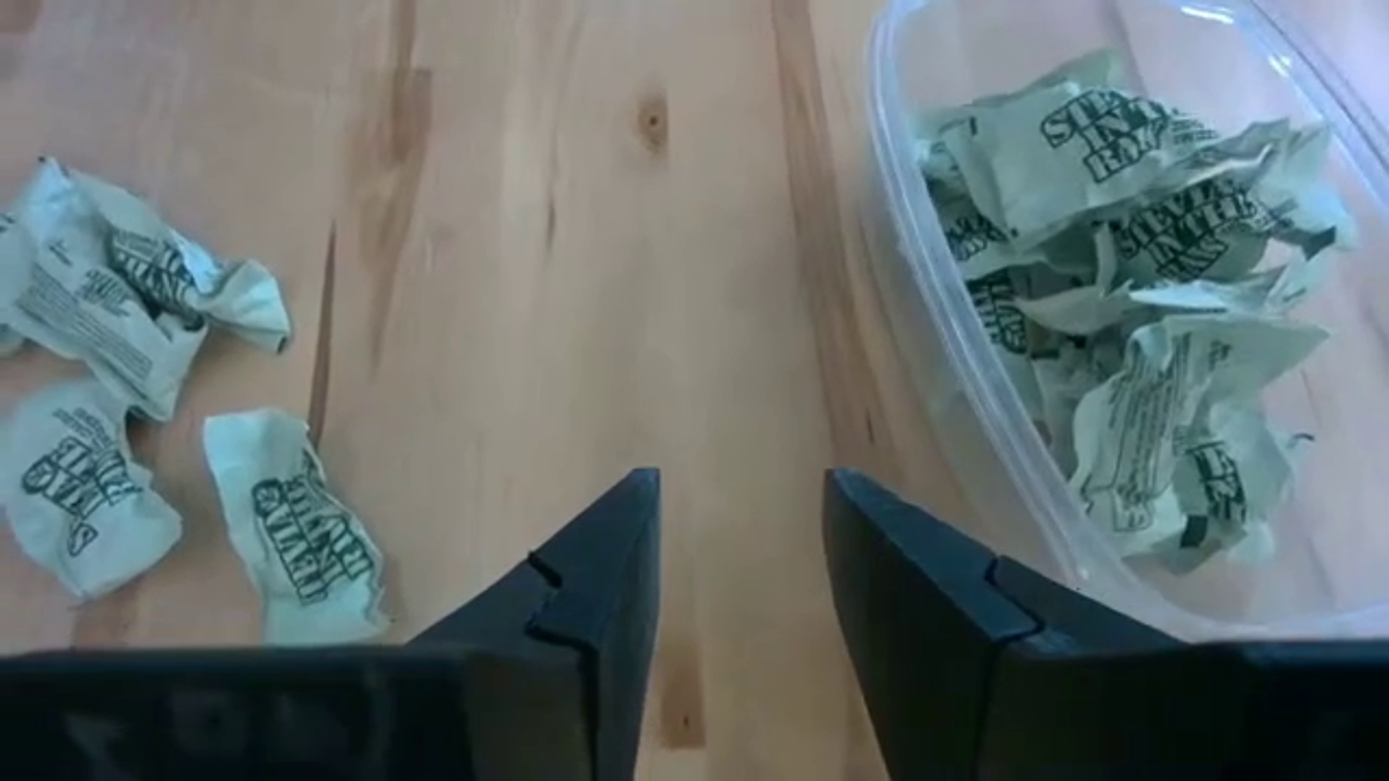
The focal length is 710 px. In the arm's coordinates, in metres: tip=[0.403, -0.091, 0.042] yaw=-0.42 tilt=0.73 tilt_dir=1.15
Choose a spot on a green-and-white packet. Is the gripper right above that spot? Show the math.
Green-and-white packet: at (300, 541)
Spot straight below the gripper: (737, 553)
Offset right in the image ≈ -0.092 m
Offset up in the image ≈ 0.000 m
Image right, in the arm's axes = (cos(yaw), sin(yaw)) = (cos(-0.42), sin(-0.42)) = (0.913, -0.408)
Image up, in the arm's axes = (-sin(yaw), cos(yaw)) = (0.408, 0.913)
Move = offset right * image right + offset up * image up = -0.092 * (0.913, -0.408) + 0.000 * (0.408, 0.913) = (-0.084, 0.038) m
Goal = tip + move = (0.403, -0.091) + (-0.084, 0.038) = (0.319, -0.053) m
Distance to move = sqrt((-0.084)^2 + 0.038^2) = 0.092 m
Lined up (within 0.02 m)? 0.092 >= 0.02, so no
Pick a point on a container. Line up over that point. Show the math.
Container: at (1222, 57)
Spot straight below the gripper: (737, 553)
Offset right in the image ≈ 0.148 m
Offset up in the image ≈ 0.145 m
Image right, in the arm's axes = (cos(yaw), sin(yaw)) = (cos(-0.42), sin(-0.42)) = (0.913, -0.408)
Image up, in the arm's axes = (-sin(yaw), cos(yaw)) = (0.408, 0.913)
Move = offset right * image right + offset up * image up = 0.148 * (0.913, -0.408) + 0.145 * (0.408, 0.913) = (0.194, 0.072) m
Goal = tip + move = (0.403, -0.091) + (0.194, 0.072) = (0.597, -0.019) m
Distance to move = sqrt(0.194^2 + 0.072^2) = 0.207 m
Lined up to begin with (within 0.02 m)? 0.207 >= 0.02, so no
